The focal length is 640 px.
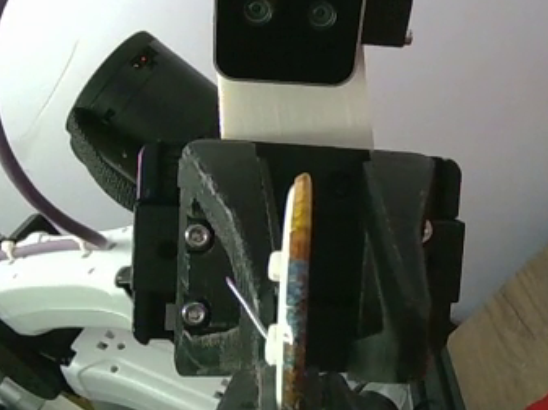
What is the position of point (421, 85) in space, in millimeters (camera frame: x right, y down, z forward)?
(160, -129, 675)

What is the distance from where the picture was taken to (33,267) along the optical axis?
0.438m

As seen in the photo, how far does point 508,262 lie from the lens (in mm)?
729

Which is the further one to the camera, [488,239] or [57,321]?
[488,239]

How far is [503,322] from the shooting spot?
622mm

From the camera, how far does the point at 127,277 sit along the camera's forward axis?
362 mm

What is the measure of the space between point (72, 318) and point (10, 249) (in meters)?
0.075

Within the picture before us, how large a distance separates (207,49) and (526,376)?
0.449 metres

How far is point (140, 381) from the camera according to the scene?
0.465 m

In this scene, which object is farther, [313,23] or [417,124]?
[417,124]

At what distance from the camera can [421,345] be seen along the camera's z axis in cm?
11.7

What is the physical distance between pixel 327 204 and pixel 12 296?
1.096 feet

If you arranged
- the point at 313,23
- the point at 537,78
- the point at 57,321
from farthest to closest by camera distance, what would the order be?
the point at 537,78
the point at 57,321
the point at 313,23

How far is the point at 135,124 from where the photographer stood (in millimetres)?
270

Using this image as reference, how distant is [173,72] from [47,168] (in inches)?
20.79

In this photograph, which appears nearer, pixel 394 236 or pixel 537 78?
pixel 394 236

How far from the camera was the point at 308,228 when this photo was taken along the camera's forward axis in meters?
0.087

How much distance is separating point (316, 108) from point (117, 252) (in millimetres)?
229

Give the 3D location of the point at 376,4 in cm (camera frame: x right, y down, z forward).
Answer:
(3.1, -6.0, 18.5)

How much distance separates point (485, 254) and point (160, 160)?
603mm

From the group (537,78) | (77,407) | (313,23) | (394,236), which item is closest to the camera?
(394,236)

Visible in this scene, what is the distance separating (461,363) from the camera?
2.083ft

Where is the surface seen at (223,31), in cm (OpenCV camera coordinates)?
(-1.5, -5.1, 18.5)
